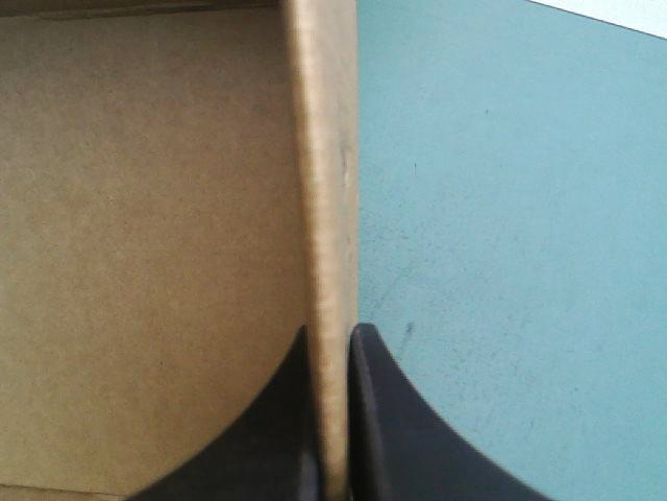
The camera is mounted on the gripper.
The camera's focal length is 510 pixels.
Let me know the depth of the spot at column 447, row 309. 418 mm, roughly.
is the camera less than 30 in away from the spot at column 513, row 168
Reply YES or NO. YES
